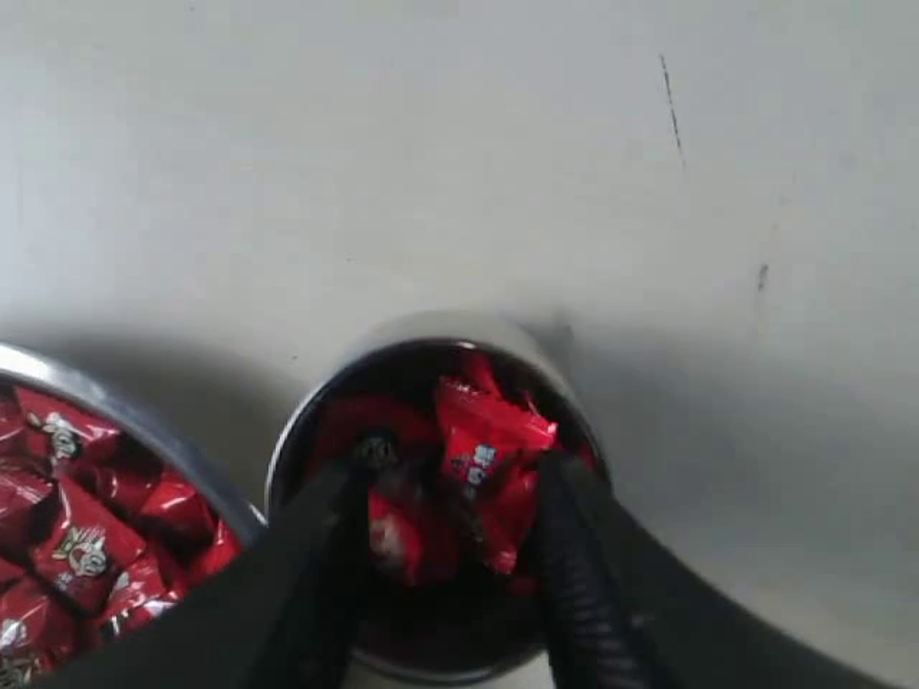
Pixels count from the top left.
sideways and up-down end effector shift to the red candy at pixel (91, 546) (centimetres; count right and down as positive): -10, +5
